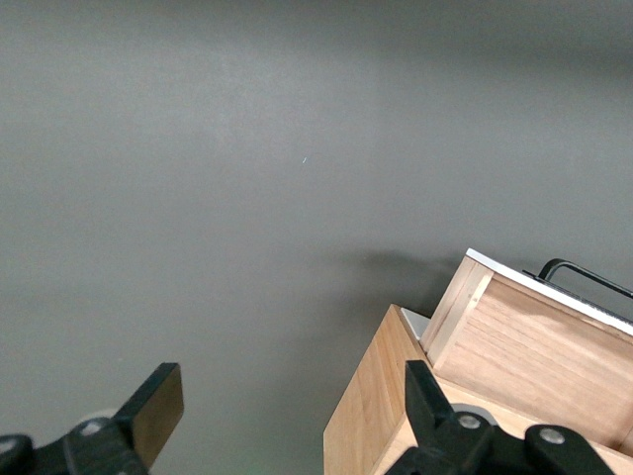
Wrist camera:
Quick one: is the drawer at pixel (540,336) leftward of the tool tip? No
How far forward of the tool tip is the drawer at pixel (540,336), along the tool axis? Roughly 302 mm
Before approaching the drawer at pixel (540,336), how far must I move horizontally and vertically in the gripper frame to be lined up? 284 mm to the right, 82 mm down
